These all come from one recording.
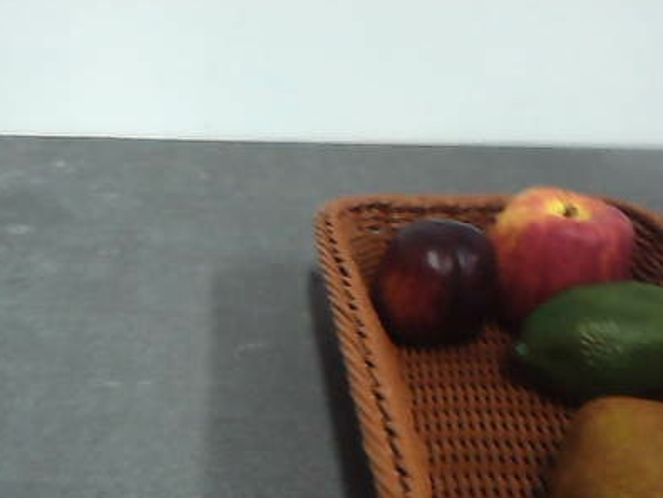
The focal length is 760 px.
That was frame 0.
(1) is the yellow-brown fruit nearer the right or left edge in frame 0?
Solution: right
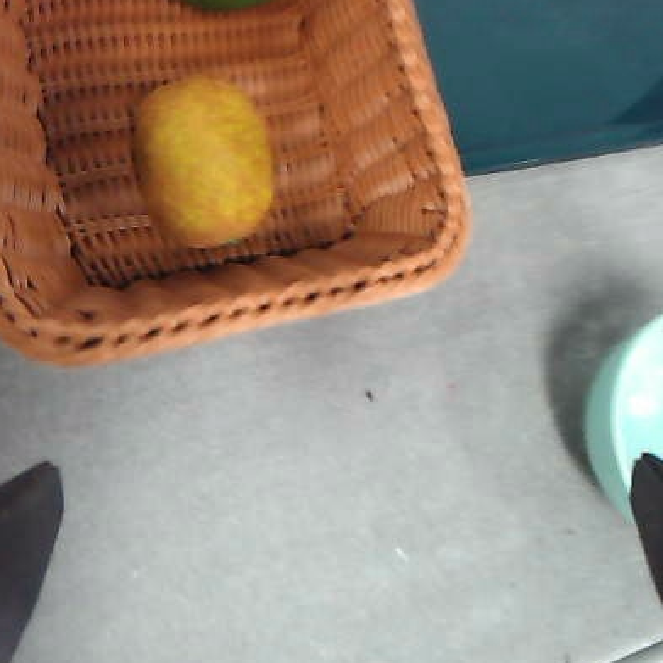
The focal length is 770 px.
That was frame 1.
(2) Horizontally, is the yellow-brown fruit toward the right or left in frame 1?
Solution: left
